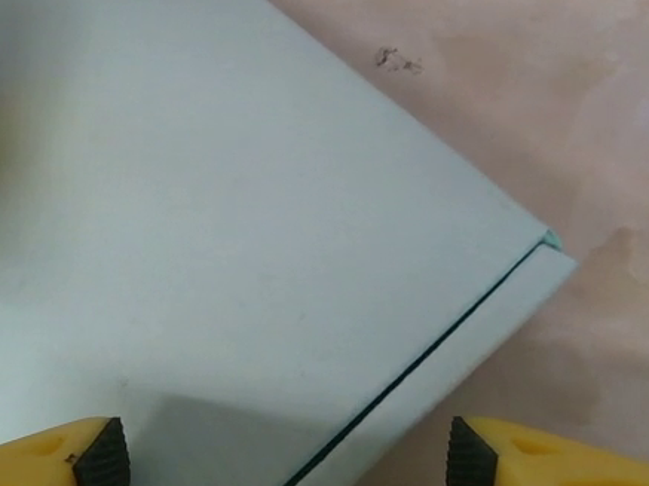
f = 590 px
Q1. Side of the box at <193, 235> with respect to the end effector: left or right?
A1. left

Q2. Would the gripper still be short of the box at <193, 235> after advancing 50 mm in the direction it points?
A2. no

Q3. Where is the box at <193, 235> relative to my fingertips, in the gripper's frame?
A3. 18 mm to the left, 22 mm up, 31 mm forward

